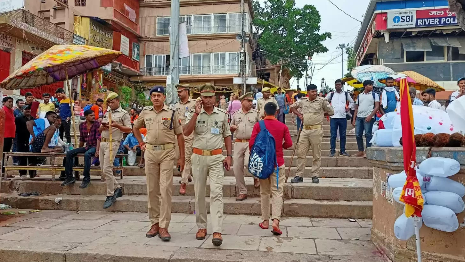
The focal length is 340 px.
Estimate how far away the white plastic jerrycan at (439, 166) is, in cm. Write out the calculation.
Edge pixels: (418, 165), (460, 168)
Real size: about 38.4 cm
Apparent size = sqrt((460 - 418)^2 + (168 - 165)^2) = 42 px
Depth = focal length * real size / apparent size = 340 * 38.4 / 42 = 310.9 cm
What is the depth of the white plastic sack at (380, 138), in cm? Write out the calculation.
Edge pixels: (371, 140), (392, 140)
Real size: about 25.5 cm
Apparent size = 392 - 371 = 21 px
Depth = focal length * real size / apparent size = 340 * 25.5 / 21 = 412.9 cm
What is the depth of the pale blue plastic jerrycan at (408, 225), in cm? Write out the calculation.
Edge pixels: (394, 225), (422, 225)
Real size: about 26.6 cm
Apparent size = 422 - 394 = 28 px
Depth = focal length * real size / apparent size = 340 * 26.6 / 28 = 323.0 cm
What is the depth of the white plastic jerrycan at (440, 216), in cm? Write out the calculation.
Edge pixels: (421, 213), (458, 222)
Real size: about 35.2 cm
Apparent size = sqrt((458 - 421)^2 + (222 - 213)^2) = 38 px
Depth = focal length * real size / apparent size = 340 * 35.2 / 38 = 314.9 cm
